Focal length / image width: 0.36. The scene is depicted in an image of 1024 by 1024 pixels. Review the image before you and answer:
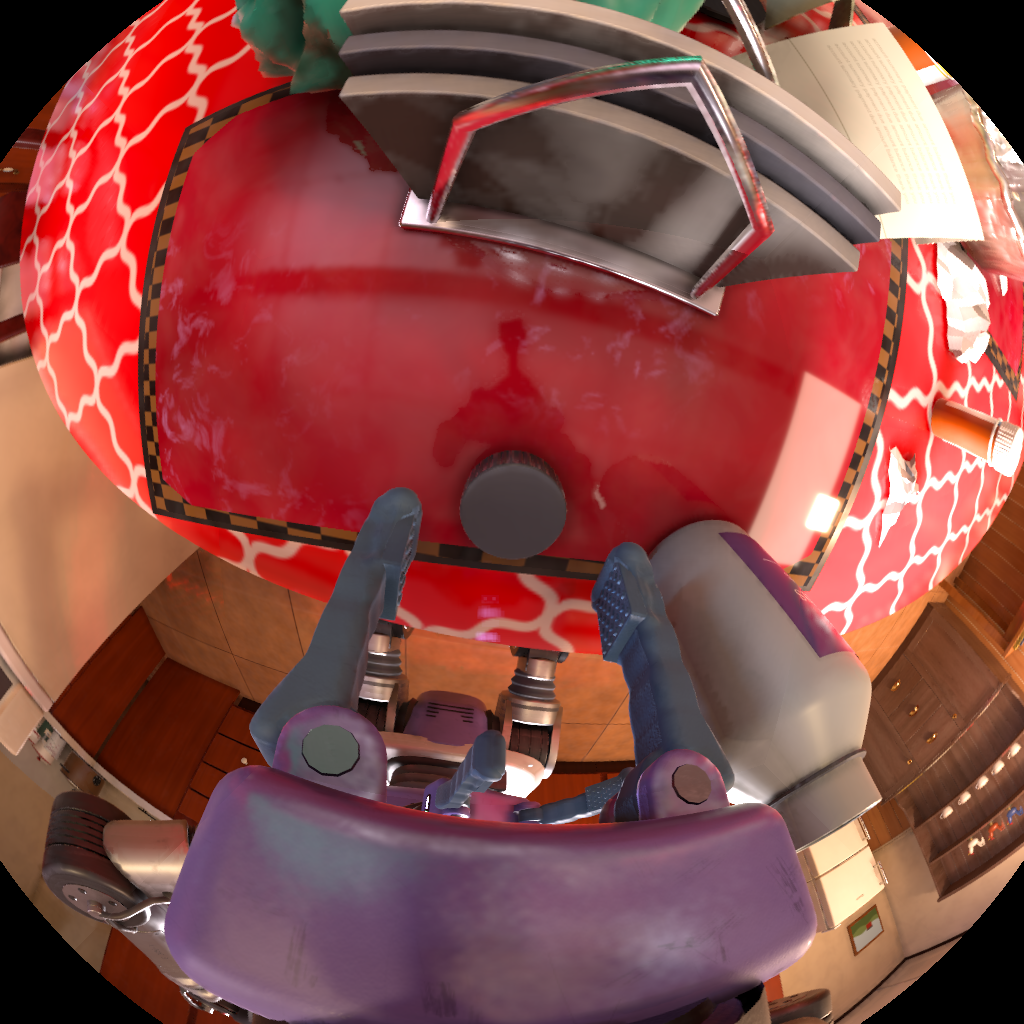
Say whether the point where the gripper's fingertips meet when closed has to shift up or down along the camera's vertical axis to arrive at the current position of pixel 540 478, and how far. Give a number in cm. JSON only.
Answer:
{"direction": "up", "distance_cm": 2.9}

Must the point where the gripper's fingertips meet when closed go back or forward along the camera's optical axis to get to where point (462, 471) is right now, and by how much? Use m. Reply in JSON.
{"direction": "forward", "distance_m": 0.042}

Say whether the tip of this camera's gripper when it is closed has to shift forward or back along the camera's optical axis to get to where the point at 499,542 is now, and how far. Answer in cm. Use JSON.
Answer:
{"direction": "forward", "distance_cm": 3.6}

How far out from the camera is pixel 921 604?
4.321 feet

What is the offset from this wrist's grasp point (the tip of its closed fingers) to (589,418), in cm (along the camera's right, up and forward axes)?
(3.6, 5.8, 3.1)

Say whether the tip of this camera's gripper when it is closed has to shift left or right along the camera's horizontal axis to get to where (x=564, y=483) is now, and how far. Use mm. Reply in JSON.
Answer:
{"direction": "right", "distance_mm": 25}

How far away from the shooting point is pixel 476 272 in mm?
137

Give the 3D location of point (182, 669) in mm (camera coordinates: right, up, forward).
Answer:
(-1940, -927, 1447)

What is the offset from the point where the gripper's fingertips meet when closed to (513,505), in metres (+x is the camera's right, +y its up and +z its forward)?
(0.001, 0.017, 0.028)

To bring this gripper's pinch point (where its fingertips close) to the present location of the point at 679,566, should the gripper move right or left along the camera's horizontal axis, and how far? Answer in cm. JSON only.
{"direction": "right", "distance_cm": 8.0}

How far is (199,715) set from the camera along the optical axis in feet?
4.154

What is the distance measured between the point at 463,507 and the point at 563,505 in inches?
1.73

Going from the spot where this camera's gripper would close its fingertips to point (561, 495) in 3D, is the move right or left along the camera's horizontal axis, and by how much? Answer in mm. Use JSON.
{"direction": "right", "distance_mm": 21}

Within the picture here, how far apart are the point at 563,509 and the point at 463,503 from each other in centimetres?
4.4

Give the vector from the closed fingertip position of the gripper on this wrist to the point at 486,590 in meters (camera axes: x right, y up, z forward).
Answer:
(-0.015, -0.031, 0.077)

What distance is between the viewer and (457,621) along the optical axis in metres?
0.223

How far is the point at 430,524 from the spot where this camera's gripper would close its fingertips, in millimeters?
70

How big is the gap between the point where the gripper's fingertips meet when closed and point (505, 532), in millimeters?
34

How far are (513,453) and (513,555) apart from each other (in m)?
0.047

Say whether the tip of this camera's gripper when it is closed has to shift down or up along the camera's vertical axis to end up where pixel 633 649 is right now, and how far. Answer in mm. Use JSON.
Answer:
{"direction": "down", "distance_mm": 26}
